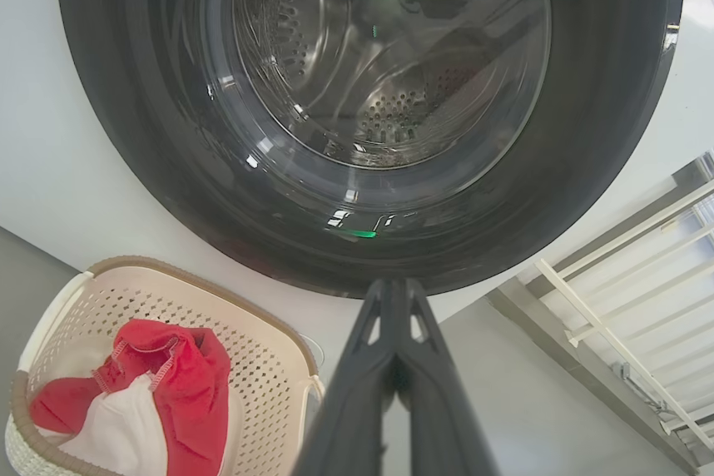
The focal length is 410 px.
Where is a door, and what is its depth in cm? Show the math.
Position in the image: (611, 99)
Endpoints: (97, 115), (652, 115)
Size in the image = 652 - 97 = 555 px
Physical size ≈ 48.1 cm
Distance from the camera = focal length * physical size / size in the image = 410 * 48.1 / 555 = 35.5 cm
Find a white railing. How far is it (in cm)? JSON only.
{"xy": [652, 266], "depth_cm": 159.5}
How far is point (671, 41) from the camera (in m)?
0.31
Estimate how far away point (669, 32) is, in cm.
30.2
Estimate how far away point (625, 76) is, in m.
0.33
